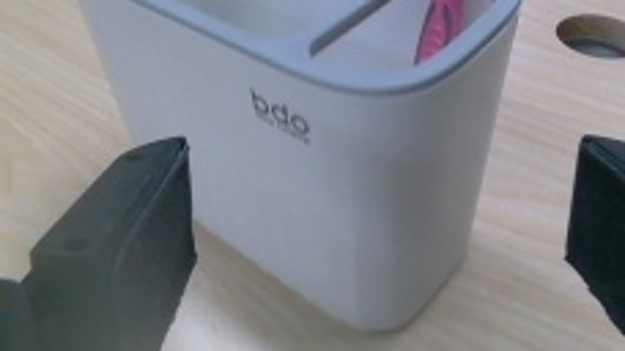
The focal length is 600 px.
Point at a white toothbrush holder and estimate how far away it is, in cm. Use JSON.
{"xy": [297, 152], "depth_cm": 16.3}
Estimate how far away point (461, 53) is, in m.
0.144
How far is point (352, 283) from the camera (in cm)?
19.2
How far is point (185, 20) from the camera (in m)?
0.164
